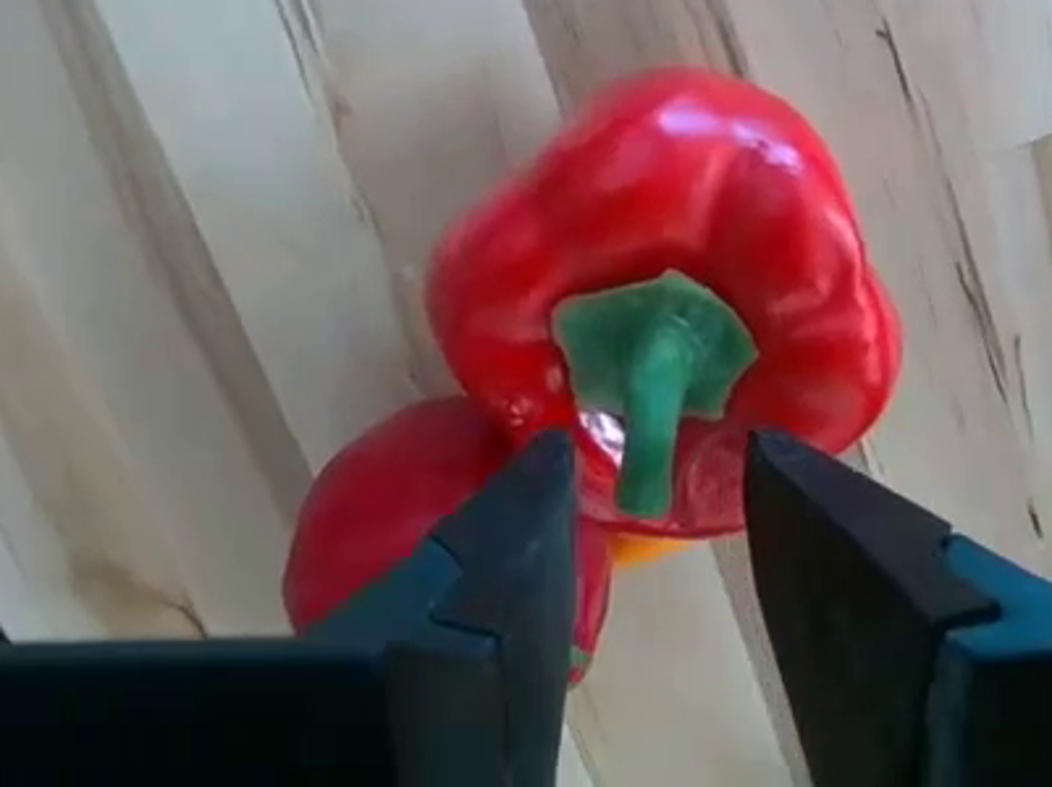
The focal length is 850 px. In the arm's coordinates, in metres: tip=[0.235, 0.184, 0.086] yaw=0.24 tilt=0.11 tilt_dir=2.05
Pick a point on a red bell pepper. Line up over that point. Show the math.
Red bell pepper: at (657, 329)
Going straight down, the gripper lands at: (673, 438)
Error right in the picture ≈ -0.002 m
Error up in the picture ≈ 0.013 m
Picture right, in the arm's axes = (cos(yaw), sin(yaw)) = (cos(0.24), sin(0.24)) = (0.971, 0.238)
Picture up, in the arm's axes = (-sin(yaw), cos(yaw)) = (-0.238, 0.971)
Move = error right × picture right + error up × picture up = -0.002 × (0.971, 0.238) + 0.013 × (-0.238, 0.971) = (-0.005, 0.012) m
Target = tip + move = (0.235, 0.184) + (-0.005, 0.012) = (0.230, 0.196) m
Length of the move = √((-0.005)² + 0.012²) = 0.013 m
Lined up already (within 0.02 m)? 0.013 < 0.02, so yes
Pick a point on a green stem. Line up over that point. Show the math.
Green stem: at (644, 379)
Going straight down, the gripper lands at: (673, 438)
Error right in the picture ≈ -0.005 m
Error up in the picture ≈ 0.006 m
Picture right, in the arm's axes = (cos(yaw), sin(yaw)) = (cos(0.24), sin(0.24)) = (0.971, 0.238)
Picture up, in the arm's axes = (-sin(yaw), cos(yaw)) = (-0.238, 0.971)
Move = error right × picture right + error up × picture up = -0.005 × (0.971, 0.238) + 0.006 × (-0.238, 0.971) = (-0.006, 0.005) m
Target = tip + move = (0.235, 0.184) + (-0.006, 0.005) = (0.229, 0.189) m
Length of the move = √((-0.006)² + 0.005²) = 0.008 m
Lined up already (within 0.02 m)? 0.008 < 0.02, so yes
